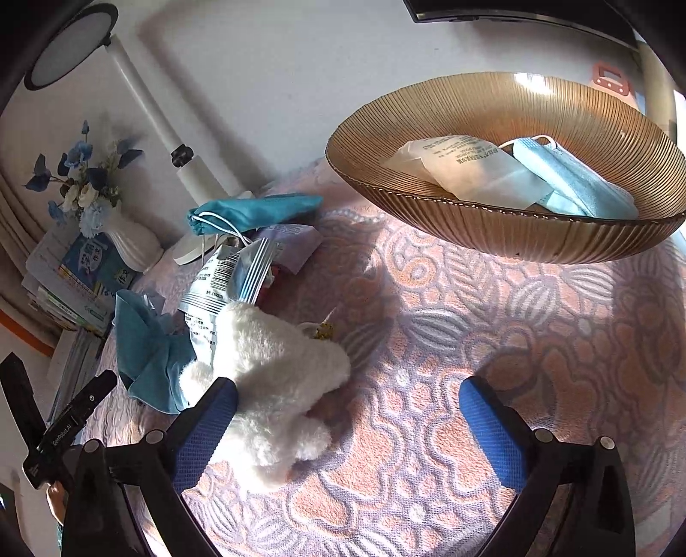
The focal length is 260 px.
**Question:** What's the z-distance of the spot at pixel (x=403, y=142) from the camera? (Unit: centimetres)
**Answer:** Approximately 20.8cm.

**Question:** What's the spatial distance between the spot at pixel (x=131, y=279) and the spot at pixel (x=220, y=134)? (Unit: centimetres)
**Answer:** Estimated: 48.0cm.

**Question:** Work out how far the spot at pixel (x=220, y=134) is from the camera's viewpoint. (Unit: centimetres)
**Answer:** It's roughly 33.4cm from the lens.

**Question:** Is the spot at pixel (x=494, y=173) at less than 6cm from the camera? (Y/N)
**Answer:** N

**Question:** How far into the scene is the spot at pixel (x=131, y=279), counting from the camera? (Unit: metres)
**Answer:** About 0.543m from the camera.

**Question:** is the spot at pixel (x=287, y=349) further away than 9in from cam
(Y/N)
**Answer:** N

